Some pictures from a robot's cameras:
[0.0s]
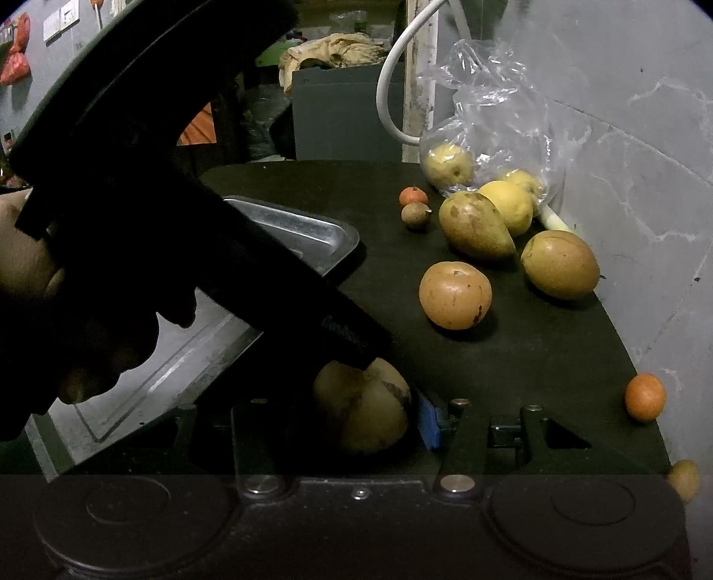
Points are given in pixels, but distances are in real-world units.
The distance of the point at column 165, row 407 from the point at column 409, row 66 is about 739 millimeters.
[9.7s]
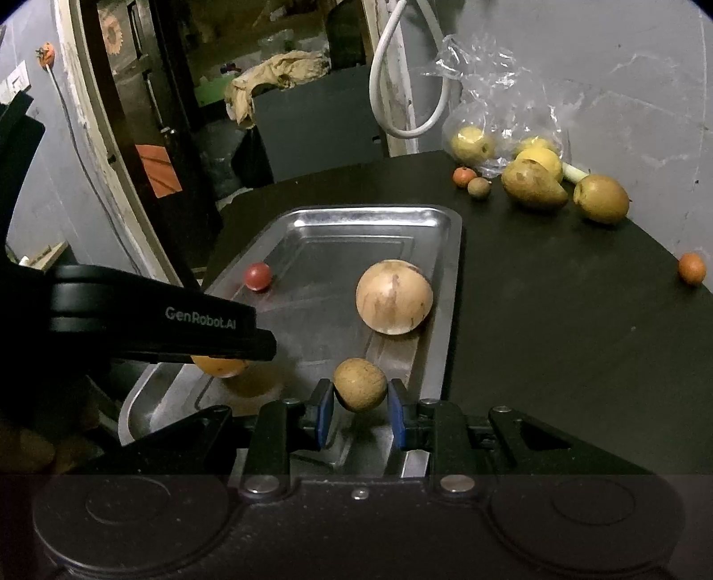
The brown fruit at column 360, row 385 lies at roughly 138 millimeters from the camera.
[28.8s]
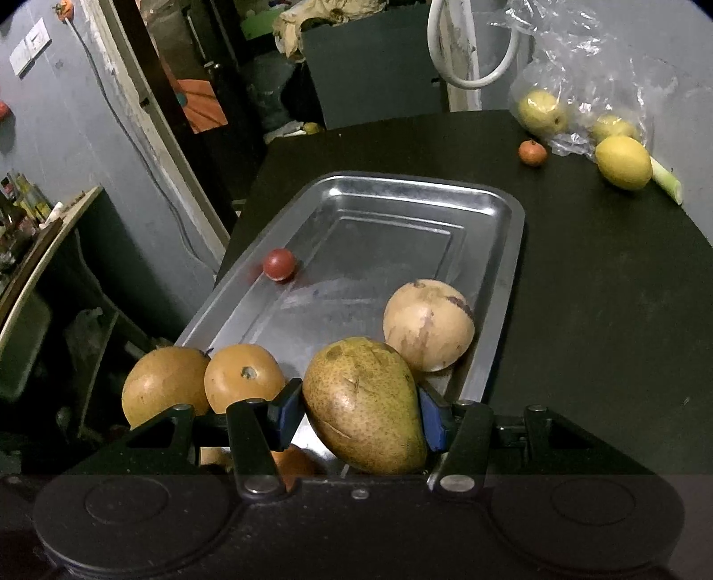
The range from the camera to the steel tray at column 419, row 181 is 277 millimeters.
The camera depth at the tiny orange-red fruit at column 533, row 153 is 274 millimeters.
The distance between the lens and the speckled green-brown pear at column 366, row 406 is 113 millimeters.
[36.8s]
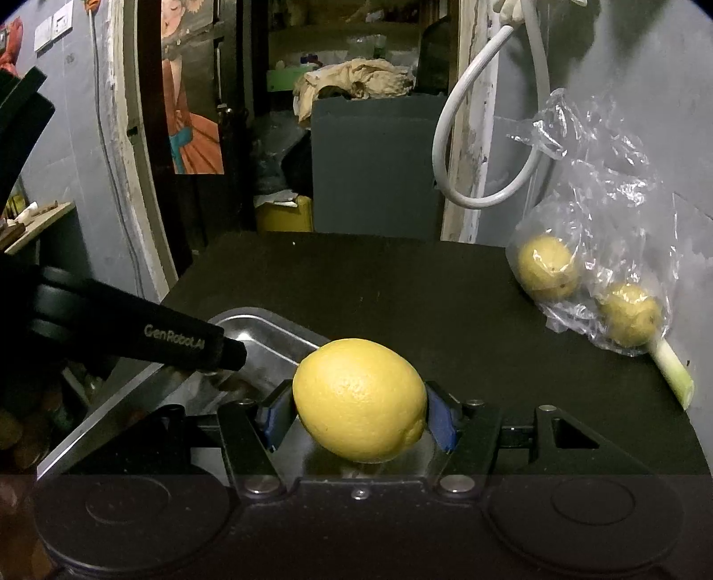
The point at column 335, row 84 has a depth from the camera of 1027 millimeters.
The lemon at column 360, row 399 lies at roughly 115 millimeters from the camera.
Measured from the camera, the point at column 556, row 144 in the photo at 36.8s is 260 millimeters away.
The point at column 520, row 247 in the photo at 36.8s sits 289 millimeters from the camera.
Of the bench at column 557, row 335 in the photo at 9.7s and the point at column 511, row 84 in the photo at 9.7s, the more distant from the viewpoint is the point at column 511, row 84 in the photo at 9.7s.
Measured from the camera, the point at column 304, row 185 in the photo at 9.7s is 463 millimeters away.
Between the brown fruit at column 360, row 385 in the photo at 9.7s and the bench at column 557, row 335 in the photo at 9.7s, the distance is 146 millimeters.
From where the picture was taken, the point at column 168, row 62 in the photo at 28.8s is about 1039 millimeters away.
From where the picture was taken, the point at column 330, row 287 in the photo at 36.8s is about 298 millimeters away.
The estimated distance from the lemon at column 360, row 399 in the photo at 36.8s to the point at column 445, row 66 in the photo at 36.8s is 1079 millimeters.
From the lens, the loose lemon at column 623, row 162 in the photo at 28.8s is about 215 millimeters away.
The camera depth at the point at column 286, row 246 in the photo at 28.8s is 285 millimeters.
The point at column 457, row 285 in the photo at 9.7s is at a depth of 250 millimeters.
